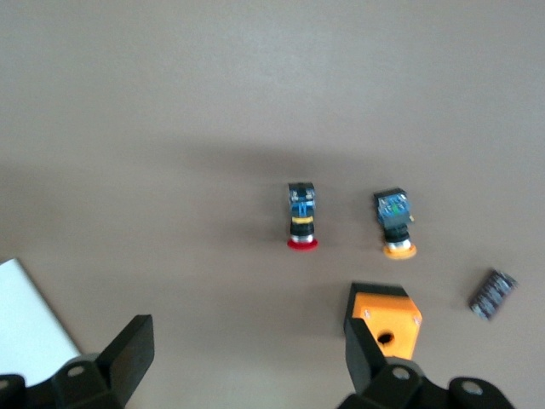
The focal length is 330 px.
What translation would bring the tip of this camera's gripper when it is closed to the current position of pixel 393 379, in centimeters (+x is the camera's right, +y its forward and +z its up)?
(4.8, -6.2, 0.6)

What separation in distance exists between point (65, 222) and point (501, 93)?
0.55 m

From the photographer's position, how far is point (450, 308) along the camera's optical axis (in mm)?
449

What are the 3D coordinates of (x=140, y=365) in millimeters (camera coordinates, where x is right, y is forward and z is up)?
(-56, 137, -67)

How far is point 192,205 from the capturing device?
1.357 ft

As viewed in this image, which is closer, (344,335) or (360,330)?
(360,330)

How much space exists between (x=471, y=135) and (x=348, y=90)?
6.03 inches

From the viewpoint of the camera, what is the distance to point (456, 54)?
1.167 ft

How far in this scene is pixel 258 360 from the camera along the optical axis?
0.48 m

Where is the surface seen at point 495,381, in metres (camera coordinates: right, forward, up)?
(0.326, 0.483, -0.260)

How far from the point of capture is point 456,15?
1.131 ft

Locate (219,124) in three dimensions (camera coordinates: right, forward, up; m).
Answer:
(-0.065, 0.384, 0.094)

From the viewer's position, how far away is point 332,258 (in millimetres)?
431

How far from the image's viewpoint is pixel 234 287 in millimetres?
447

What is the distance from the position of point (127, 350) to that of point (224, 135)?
0.30 metres

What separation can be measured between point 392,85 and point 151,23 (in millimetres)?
274

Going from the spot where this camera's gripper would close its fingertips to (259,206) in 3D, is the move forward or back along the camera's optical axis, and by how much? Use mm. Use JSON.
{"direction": "forward", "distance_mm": 249}

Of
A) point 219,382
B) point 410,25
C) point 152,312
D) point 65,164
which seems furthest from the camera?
point 219,382

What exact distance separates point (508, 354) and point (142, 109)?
593 millimetres

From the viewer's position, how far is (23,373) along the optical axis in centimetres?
40.4

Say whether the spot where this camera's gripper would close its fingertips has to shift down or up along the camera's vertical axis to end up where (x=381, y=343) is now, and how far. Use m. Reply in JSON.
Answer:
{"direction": "down", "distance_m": 0.109}

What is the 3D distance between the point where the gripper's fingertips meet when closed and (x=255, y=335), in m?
0.33

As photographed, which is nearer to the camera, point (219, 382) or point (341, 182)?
point (341, 182)

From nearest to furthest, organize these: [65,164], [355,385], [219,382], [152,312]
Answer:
[355,385] < [65,164] < [152,312] < [219,382]

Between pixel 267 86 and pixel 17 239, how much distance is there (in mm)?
384

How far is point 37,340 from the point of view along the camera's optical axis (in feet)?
1.42

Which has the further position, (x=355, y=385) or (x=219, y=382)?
(x=219, y=382)
